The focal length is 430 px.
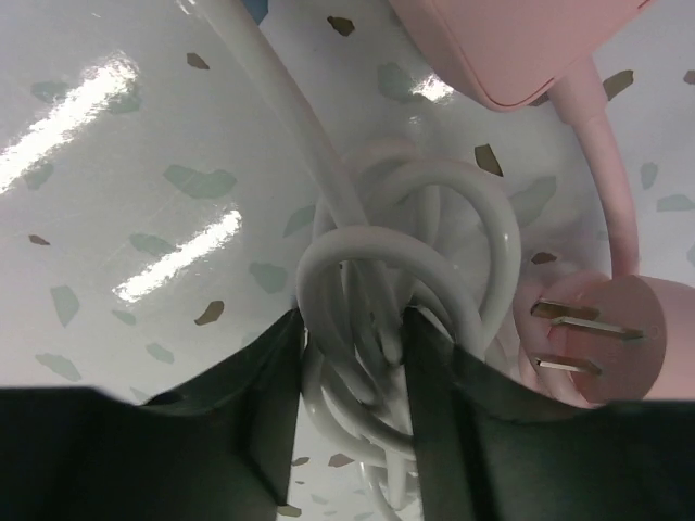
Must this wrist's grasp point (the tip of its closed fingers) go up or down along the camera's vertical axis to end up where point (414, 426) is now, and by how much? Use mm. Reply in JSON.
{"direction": "down", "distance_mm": 22}

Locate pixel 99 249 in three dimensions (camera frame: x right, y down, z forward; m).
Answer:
(-0.077, -0.005, 0.126)

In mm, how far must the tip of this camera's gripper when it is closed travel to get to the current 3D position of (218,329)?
47

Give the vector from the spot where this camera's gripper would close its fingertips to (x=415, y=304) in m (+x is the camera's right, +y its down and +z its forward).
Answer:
(0.019, -0.007, -0.020)

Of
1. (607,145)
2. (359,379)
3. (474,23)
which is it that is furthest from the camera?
(359,379)

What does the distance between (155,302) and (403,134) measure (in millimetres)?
96

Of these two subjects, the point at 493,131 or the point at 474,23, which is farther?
the point at 493,131

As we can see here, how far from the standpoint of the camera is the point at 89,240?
0.408 ft

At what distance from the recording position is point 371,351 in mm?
123

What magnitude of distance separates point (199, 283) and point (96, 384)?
6.8 centimetres

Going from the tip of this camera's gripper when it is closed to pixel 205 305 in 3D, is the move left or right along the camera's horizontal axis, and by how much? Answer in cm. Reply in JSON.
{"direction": "left", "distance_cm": 4.9}

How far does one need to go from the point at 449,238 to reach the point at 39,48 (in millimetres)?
115

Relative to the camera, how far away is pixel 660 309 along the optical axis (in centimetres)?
10.0

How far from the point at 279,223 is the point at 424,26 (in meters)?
0.069

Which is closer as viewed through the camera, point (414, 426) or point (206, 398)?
point (206, 398)

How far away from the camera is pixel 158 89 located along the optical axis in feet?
0.333

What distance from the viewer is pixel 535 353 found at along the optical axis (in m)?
0.118

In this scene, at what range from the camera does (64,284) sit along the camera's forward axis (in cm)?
13.3

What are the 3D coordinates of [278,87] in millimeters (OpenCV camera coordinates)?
(-15, -36, 85)

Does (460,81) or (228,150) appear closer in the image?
(460,81)

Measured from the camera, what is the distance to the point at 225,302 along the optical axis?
0.144 meters

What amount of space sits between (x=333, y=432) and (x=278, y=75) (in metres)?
0.105

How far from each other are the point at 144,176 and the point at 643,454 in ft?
0.394

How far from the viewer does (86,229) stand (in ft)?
0.401

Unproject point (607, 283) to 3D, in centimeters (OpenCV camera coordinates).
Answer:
(6.9, 0.5, 11.7)

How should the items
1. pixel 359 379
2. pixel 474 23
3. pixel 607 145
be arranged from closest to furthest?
pixel 474 23
pixel 607 145
pixel 359 379

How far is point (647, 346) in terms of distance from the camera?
10.1cm
